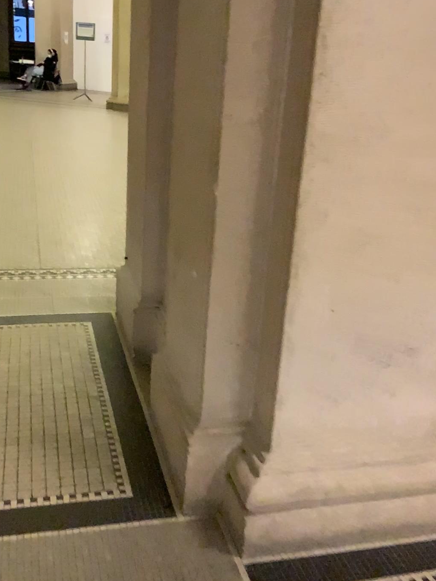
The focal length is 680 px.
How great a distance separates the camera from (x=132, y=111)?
10.2 ft

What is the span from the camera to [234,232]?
1894 millimetres

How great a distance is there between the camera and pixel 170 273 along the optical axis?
236cm

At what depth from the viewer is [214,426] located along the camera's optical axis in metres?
2.08

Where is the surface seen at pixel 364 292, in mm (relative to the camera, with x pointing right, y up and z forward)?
(403, -6, 1874)

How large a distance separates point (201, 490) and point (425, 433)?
71 cm

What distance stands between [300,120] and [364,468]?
1.03 meters

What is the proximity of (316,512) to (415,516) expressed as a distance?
0.34m

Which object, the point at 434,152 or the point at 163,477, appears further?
the point at 163,477

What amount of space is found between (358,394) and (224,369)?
1.30 feet

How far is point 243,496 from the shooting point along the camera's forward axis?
6.53 ft

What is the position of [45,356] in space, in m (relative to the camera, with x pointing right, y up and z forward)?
(-0.78, -0.30, 3.08)

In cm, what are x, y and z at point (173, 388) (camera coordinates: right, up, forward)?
(-15, -34, 234)

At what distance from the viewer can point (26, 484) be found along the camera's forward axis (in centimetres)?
219

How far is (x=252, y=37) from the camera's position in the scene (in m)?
1.73

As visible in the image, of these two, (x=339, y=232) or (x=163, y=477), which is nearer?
(x=339, y=232)

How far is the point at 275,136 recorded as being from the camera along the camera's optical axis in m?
1.83

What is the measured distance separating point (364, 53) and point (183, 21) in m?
0.72

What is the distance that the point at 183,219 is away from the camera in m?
2.19

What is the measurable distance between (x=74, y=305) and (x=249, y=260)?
1957 mm

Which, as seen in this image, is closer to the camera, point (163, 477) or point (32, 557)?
point (32, 557)
